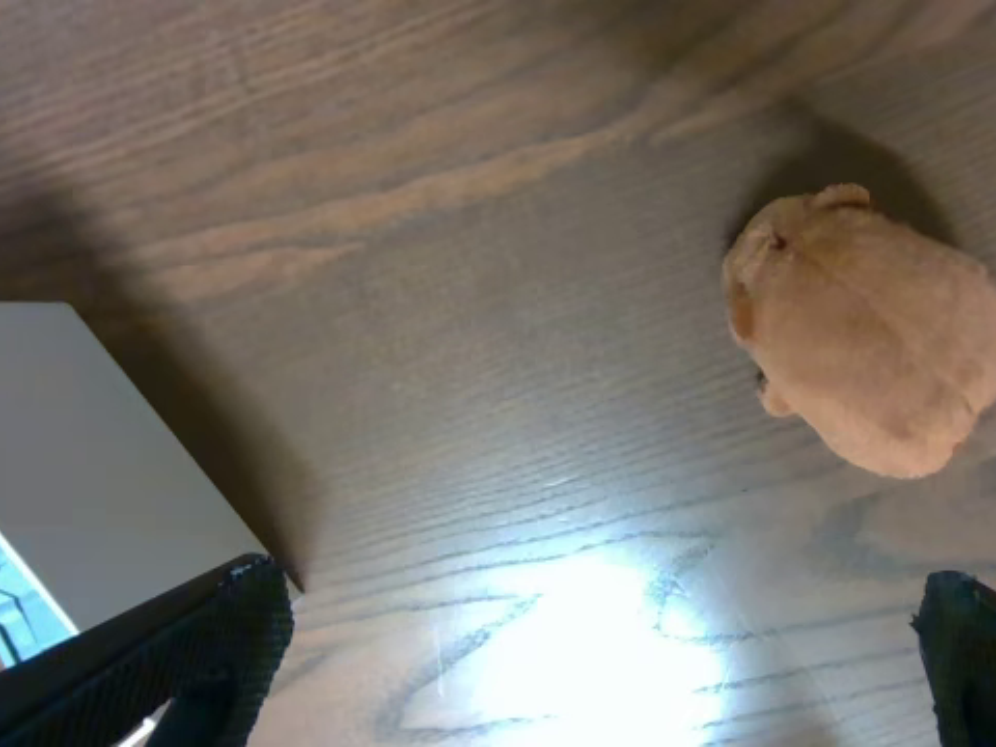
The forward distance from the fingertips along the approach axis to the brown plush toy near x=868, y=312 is 5.4 inches.
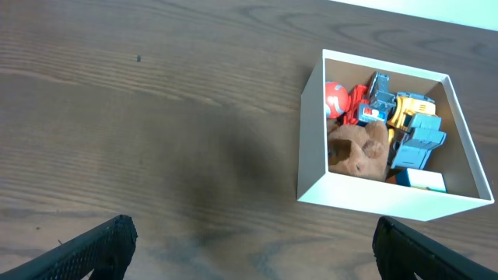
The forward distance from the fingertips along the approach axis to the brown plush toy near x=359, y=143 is 7.8 inches.
